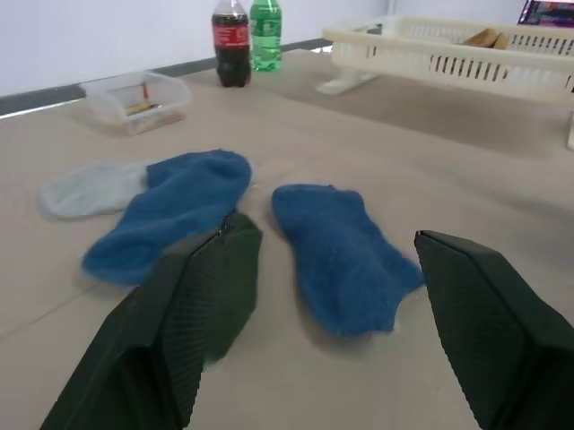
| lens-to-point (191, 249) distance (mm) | 80 |
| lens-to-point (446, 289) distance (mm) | 86 |
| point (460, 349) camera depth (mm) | 79 |
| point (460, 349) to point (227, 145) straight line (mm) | 364 |
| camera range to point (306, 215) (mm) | 271 |
